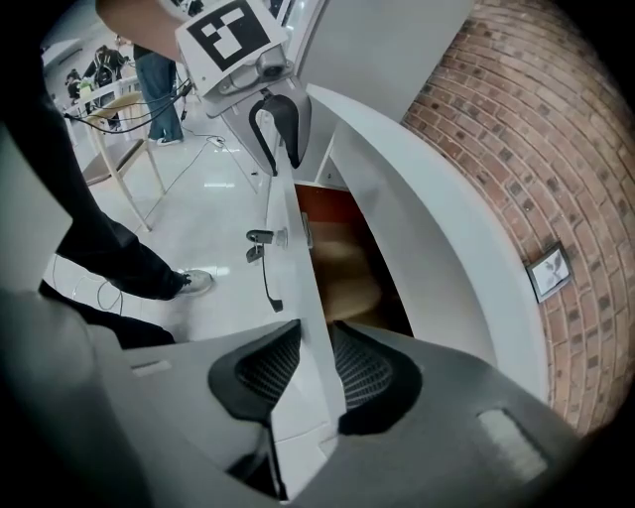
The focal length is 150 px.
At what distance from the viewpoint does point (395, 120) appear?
1.635ft

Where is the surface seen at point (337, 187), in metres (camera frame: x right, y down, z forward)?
(0.038, -0.122, 0.281)

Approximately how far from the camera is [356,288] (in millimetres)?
294

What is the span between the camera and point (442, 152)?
0.427m

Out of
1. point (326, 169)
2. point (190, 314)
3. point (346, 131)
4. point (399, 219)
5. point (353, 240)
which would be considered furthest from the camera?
point (190, 314)

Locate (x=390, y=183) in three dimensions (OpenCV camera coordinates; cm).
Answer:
(6.4, -5.9, 12.1)

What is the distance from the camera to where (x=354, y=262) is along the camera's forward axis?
325 mm

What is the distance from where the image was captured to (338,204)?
313 millimetres

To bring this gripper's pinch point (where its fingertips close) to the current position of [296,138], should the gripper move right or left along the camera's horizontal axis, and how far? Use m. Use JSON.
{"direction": "left", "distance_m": 0.022}

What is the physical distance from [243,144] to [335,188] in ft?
0.593

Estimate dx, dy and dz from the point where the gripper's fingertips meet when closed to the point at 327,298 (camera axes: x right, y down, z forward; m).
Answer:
(0.024, 0.037, 0.161)

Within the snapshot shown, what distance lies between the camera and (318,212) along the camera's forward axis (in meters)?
0.320

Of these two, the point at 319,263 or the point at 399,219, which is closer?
the point at 399,219

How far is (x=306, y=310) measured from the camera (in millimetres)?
107

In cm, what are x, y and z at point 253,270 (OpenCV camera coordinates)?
(-32.2, 10.5, 70.2)

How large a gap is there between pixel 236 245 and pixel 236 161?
838 millimetres

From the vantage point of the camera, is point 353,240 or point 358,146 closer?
point 358,146

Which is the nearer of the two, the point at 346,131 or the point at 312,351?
the point at 312,351

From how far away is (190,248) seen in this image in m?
0.639

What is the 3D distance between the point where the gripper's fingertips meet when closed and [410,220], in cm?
10.9

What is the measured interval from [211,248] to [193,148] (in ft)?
3.860

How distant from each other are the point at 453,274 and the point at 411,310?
0.157 feet

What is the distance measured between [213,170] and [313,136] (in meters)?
0.932

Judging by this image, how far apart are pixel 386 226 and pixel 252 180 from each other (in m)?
1.156

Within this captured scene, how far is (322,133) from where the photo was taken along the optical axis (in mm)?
500

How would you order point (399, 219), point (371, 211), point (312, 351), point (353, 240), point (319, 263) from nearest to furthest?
1. point (312, 351)
2. point (399, 219)
3. point (371, 211)
4. point (319, 263)
5. point (353, 240)

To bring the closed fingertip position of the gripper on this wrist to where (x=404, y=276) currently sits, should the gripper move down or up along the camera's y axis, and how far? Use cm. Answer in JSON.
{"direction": "up", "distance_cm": 3.0}
